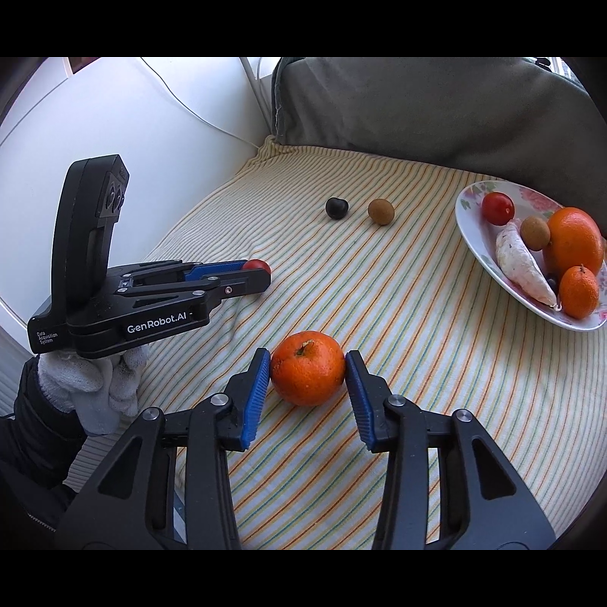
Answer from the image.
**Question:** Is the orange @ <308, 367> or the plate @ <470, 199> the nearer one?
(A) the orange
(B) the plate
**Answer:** A

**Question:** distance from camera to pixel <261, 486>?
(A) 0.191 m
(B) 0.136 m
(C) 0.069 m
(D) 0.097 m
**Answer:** D

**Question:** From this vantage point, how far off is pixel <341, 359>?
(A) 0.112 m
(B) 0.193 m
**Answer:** A

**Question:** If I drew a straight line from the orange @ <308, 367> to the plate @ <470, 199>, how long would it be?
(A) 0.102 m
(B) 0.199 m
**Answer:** B

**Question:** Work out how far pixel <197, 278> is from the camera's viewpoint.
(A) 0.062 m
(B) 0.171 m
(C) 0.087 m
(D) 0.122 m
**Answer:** B

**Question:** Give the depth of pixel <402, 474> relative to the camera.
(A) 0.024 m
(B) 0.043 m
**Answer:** B

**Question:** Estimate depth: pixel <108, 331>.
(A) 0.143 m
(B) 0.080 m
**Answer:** B

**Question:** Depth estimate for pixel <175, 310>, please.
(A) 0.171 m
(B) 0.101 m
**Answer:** B

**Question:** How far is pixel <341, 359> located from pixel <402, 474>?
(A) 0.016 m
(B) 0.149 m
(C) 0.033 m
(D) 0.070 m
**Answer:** D

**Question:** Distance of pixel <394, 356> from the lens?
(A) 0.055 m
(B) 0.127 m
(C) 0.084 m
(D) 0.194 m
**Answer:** B

